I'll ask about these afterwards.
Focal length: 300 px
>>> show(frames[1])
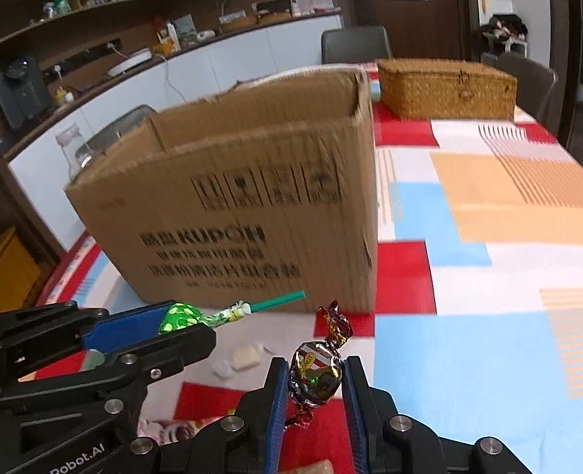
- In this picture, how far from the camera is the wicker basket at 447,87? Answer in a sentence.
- Looking through the camera, the wicker basket at 447,87 is about 43.7 cm away.
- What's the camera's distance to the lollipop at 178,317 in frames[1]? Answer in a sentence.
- The depth of the lollipop at 178,317 in frames[1] is 13.6 cm.
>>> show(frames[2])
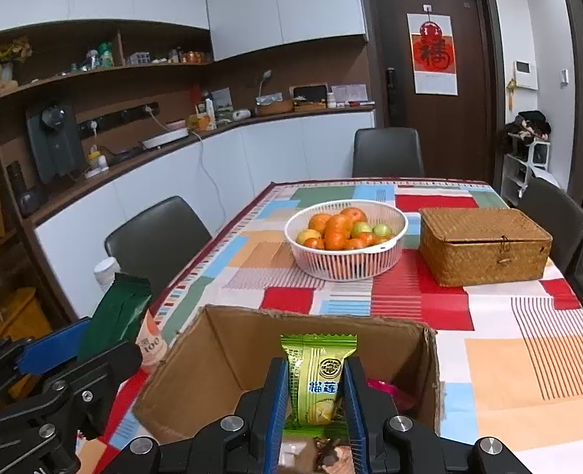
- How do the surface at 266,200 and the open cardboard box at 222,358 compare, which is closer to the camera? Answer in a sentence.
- Of the surface at 266,200 and the open cardboard box at 222,358, the one in front from the camera's view is the open cardboard box at 222,358.
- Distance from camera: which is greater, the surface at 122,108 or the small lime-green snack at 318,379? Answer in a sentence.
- In terms of distance to the camera, between the surface at 122,108 and the small lime-green snack at 318,379 the larger belongs to the surface at 122,108.
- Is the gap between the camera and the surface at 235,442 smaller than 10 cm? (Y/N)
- Y
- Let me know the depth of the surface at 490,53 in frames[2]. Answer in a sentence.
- The range from the camera to the surface at 490,53 in frames[2] is 157.6 cm.
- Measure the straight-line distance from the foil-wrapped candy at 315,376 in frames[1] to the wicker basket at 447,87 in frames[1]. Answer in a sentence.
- The real-world distance between the foil-wrapped candy at 315,376 in frames[1] and the wicker basket at 447,87 in frames[1] is approximately 52.9 cm.
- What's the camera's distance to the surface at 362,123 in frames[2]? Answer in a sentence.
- The surface at 362,123 in frames[2] lies at roughly 180.2 cm from the camera.
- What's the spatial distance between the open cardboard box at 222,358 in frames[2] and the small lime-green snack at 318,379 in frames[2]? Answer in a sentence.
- As the crow flies, the open cardboard box at 222,358 in frames[2] to the small lime-green snack at 318,379 in frames[2] is 25.9 cm.
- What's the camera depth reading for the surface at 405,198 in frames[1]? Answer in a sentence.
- Measured from the camera, the surface at 405,198 in frames[1] is 32.2 cm away.
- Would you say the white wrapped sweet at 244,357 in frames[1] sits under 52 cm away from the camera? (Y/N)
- Y
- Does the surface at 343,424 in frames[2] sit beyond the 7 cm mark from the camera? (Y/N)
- Y
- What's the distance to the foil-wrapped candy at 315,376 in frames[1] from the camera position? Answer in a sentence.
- The camera is separated from the foil-wrapped candy at 315,376 in frames[1] by 10.0 cm.
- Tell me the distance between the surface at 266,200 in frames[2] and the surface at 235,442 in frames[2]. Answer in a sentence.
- The direct distance between the surface at 266,200 in frames[2] and the surface at 235,442 in frames[2] works out to 102.6 cm.
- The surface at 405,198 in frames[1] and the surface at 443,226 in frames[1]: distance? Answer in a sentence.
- The estimated distance from the surface at 443,226 in frames[1] to the surface at 405,198 in frames[1] is 5.9 cm.
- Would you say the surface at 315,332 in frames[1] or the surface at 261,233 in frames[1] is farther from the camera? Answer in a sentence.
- Of the surface at 315,332 in frames[1] and the surface at 261,233 in frames[1], the one with the larger depth is the surface at 315,332 in frames[1].
